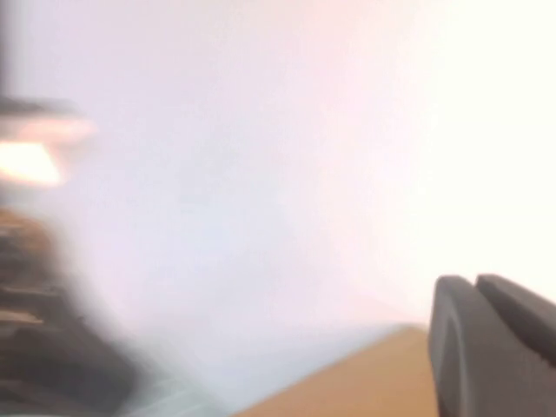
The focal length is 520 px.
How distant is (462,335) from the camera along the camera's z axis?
8.4 cm

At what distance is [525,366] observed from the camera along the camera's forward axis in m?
0.069

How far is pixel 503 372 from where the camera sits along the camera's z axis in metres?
0.067

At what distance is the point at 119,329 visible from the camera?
889 millimetres

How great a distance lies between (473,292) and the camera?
10.1cm

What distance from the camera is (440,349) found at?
110mm

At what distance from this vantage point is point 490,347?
0.250ft
